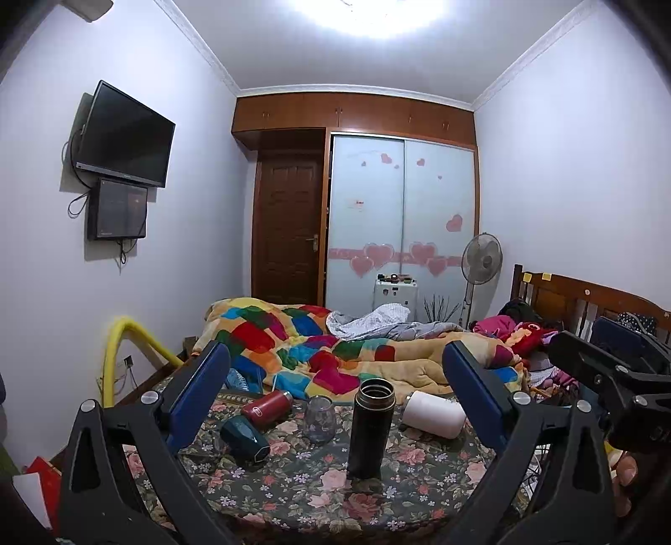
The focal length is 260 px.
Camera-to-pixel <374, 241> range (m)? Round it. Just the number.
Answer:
2.4
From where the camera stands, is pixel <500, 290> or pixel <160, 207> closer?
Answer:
pixel <160, 207>
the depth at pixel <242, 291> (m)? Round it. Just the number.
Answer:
3.0
